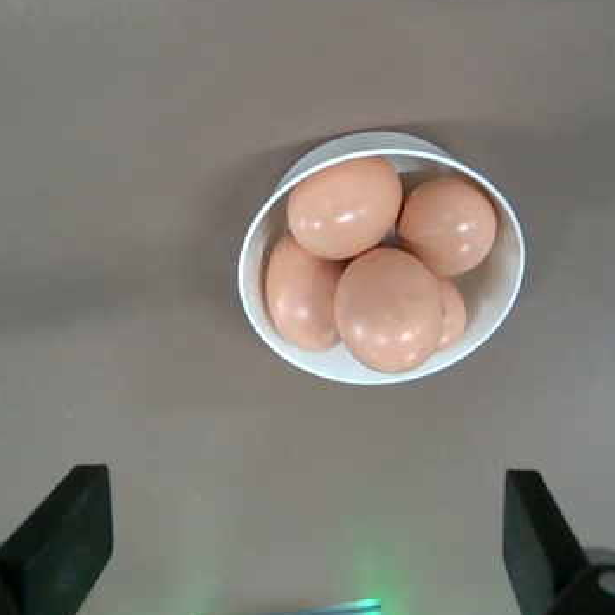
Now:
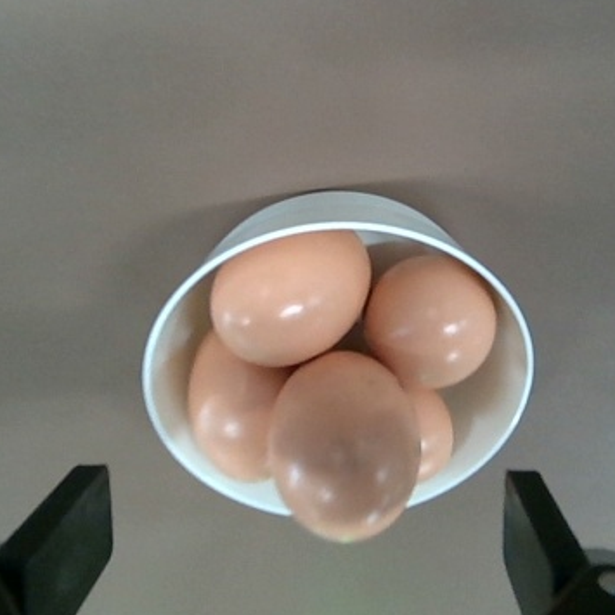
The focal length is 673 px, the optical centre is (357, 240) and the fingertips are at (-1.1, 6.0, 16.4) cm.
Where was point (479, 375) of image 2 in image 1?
[484, 266]
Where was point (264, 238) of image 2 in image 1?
[321, 166]
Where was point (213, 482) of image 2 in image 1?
[287, 356]
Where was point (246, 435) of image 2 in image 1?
[314, 314]
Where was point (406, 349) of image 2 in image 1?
[430, 243]
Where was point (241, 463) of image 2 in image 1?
[309, 336]
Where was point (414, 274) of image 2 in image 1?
[435, 189]
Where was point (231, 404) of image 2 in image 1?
[302, 291]
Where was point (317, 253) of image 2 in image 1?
[363, 175]
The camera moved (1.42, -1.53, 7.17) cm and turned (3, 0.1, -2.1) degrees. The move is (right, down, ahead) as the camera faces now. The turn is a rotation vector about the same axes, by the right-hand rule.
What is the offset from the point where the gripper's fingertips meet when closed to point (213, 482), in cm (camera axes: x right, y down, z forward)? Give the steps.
In image 1: (287, 356)
Lens distortion: small
Corrected for the turn = (287, 356) rotated by (-3, -0.1, 2.1) degrees = (280, 390)
Disparity in y = 390 - 482 = -92 px
Pixels from centre = 390 - 240 = 150 px
Depth = (focal length * move down - pixels from centre * move ahead) / disparity = (673 * (-1.53) - 150 * 7.17) / (-92) = (-1029.69 - 1075.5) / (-92) = -2105.19 / (-92) = 22.9 cm
Right of the camera = (x - centre x) * depth / focal length = (213 - 357) * 22.9 / 673 = -4.9 cm
Down from the camera = (y - centre y) * depth / focal length = (482 - 240) * 22.9 / 673 = 8.2 cm
Offset = (right, down, depth) - fingertips = (-4.9, 8.2, 22.9) - (-1.1, 6.0, 16.4) = (-3.8, 2.2, 6.5) cm
Would the fingertips close on that exact spot? no
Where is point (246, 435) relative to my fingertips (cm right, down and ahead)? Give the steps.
In image 1: (314, 314)
Lens distortion: small
Corrected for the turn = (314, 314) rotated by (-3, -0.1, 2.1) degrees = (309, 348)
Disparity in y = 348 - 435 = -87 px
Pixels from centre = 348 - 240 = 108 px
Depth = (focal length * move down - pixels from centre * move ahead) / disparity = (673 * (-1.53) - 108 * 7.17) / (-87) = (-1029.69 - 774.36) / (-87) = -1804.05 / (-87) = 20.7 cm
Right of the camera = (x - centre x) * depth / focal length = (246 - 357) * 20.7 / 673 = -3.4 cm
Down from the camera = (y - centre y) * depth / focal length = (435 - 240) * 20.7 / 673 = 6.0 cm
Offset = (right, down, depth) - fingertips = (-3.4, 6.0, 20.7) - (-1.1, 6.0, 16.4) = (-2.3, 0.0, 4.3) cm
Would the fingertips close on that exact spot? no
